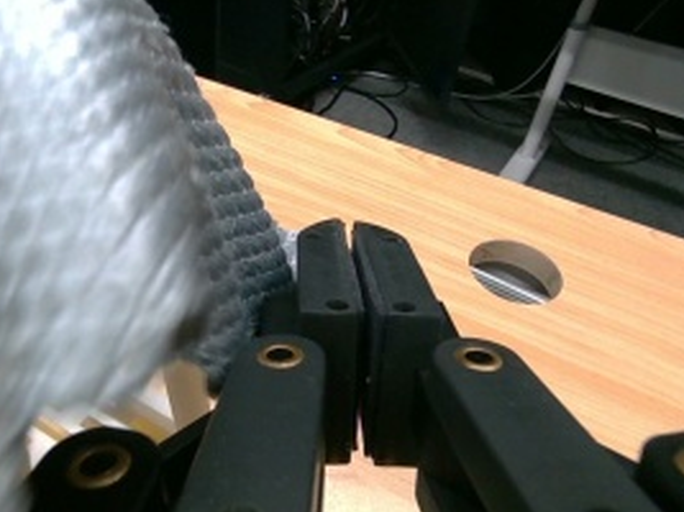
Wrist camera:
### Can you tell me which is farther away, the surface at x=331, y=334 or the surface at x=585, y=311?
surface at x=585, y=311

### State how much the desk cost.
Can't tell from the photo.

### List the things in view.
Black gripper, grey-white textured fabric, wooden tabletop with a round hole, cables, metal table leg, grey floor

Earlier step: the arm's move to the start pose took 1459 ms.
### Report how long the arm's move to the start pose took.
1459 ms

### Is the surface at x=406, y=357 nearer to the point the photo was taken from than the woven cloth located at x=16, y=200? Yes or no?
No.

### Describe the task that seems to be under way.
The robot seems to be handling a textured grey and white cloth over a wooden table, though the exact goal is unclear.

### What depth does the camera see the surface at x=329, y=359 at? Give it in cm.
8.0

